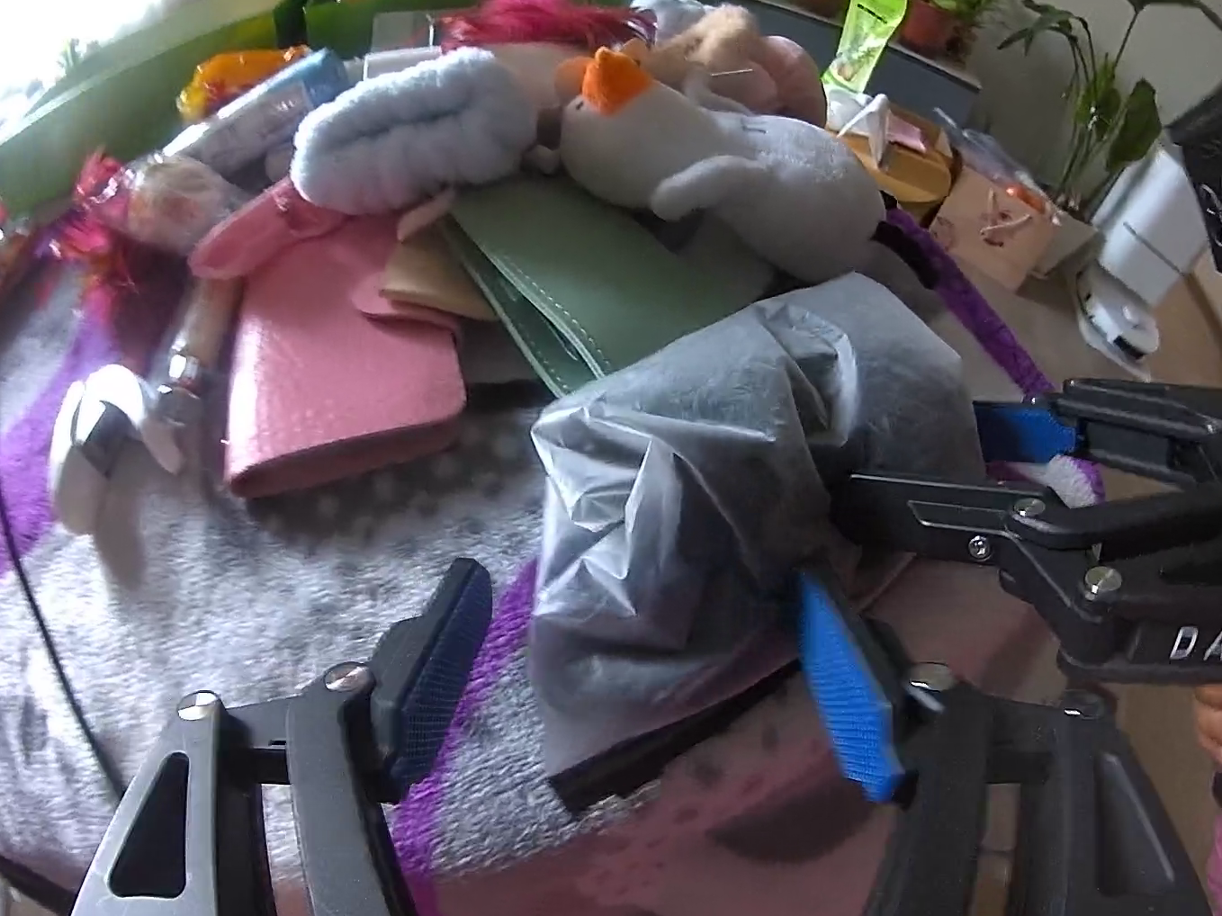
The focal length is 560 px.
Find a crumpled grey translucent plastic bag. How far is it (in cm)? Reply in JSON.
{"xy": [736, 455], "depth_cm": 10.9}
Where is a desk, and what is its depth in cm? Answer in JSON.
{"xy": [223, 572], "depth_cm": 11.4}
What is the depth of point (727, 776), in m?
0.109
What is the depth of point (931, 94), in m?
1.076
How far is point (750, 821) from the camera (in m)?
0.140
